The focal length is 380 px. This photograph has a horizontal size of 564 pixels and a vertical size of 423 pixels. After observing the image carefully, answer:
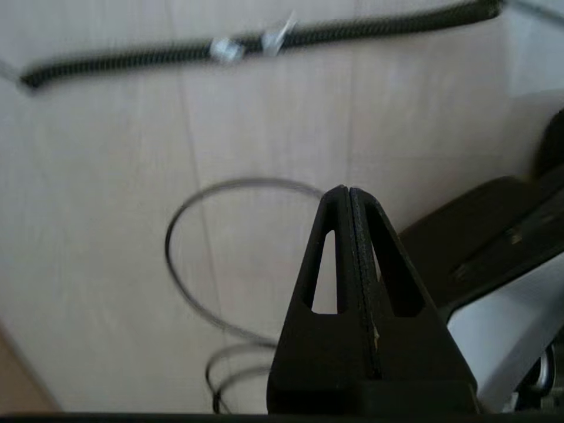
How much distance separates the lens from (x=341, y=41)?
0.408 meters

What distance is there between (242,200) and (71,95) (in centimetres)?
24.0

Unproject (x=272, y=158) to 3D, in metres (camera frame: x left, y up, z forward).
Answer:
(0.012, 0.070, 0.503)

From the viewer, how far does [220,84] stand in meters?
0.457

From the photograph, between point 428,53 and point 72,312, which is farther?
point 72,312

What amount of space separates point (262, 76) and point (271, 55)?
2.5 centimetres

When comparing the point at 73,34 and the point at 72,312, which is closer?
the point at 73,34

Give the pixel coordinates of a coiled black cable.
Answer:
(257, 40)

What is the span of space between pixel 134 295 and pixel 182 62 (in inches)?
15.08

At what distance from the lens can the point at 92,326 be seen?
68.2cm

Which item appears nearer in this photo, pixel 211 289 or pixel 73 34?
pixel 73 34

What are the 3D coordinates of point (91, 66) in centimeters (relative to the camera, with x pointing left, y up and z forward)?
(21.5, 16.5, 45.2)

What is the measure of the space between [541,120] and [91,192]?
1.986ft

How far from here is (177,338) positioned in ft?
2.249

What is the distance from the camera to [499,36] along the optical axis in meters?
0.409

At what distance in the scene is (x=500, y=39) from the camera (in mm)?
410

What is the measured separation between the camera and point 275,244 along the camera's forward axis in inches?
22.38

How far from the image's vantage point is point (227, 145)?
49.8 cm
